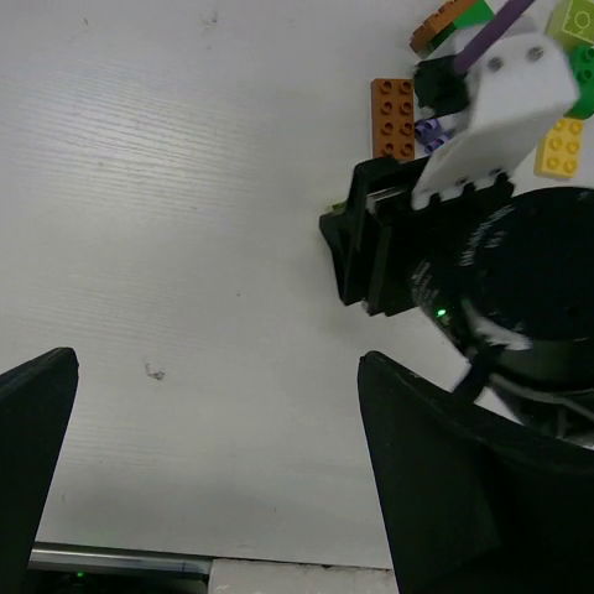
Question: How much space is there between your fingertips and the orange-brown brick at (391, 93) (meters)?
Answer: Measured from the fingertips, the orange-brown brick at (391, 93) is 0.317 m away.

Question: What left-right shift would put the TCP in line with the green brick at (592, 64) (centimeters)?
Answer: To be in line with the green brick at (592, 64), the fingertips should slide 28.6 cm right.

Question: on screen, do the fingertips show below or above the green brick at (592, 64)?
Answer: The fingertips appear below the green brick at (592, 64) in the image.

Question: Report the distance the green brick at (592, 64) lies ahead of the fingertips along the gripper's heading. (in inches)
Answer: Measured along the approach axis, the fingertips are short of the green brick at (592, 64) by 11.9 in.

